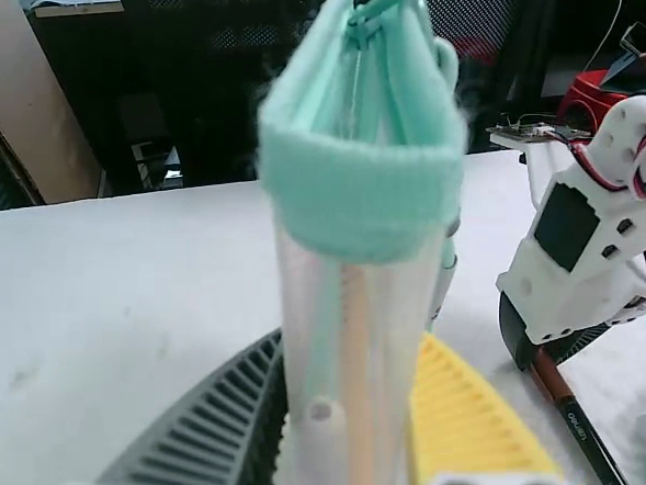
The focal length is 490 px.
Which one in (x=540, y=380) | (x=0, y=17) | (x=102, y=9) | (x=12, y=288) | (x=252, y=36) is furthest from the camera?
(x=102, y=9)

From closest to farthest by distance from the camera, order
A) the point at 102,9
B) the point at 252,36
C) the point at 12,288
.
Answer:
the point at 12,288, the point at 252,36, the point at 102,9

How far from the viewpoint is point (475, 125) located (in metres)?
0.685

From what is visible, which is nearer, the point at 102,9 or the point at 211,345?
the point at 211,345

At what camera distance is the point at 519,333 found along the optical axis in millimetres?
268

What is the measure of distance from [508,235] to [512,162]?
129 mm

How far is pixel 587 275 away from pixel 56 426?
29.0cm

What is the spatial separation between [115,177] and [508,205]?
134.1cm

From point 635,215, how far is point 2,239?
1.550 feet

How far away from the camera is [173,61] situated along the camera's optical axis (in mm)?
583

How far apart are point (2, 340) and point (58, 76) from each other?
1.168m

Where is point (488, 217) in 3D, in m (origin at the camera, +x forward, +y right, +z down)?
(0.423, 0.142, -0.021)

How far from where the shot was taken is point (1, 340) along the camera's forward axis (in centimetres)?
34.1

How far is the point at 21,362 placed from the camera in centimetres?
32.3

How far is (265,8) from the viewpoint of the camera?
0.532 metres

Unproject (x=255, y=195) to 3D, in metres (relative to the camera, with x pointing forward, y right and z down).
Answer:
(0.471, -0.064, -0.044)

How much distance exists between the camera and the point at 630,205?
19.4cm

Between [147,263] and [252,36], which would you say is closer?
[147,263]

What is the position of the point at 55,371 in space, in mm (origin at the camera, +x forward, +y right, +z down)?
(315, -168, 81)

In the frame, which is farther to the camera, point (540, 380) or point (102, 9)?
point (102, 9)

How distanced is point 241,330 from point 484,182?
0.275m

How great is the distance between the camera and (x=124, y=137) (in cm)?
146.7

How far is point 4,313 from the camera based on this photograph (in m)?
0.362
